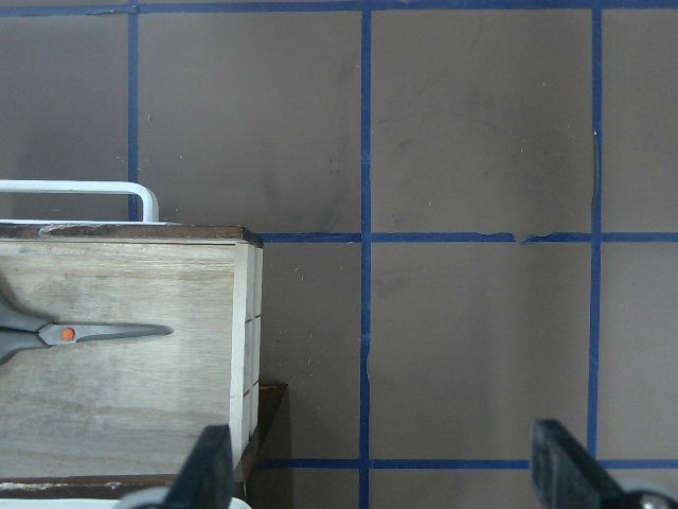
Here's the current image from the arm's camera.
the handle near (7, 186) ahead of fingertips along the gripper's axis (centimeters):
22.2
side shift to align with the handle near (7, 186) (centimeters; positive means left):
26.9
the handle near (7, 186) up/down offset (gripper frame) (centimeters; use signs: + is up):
8.9
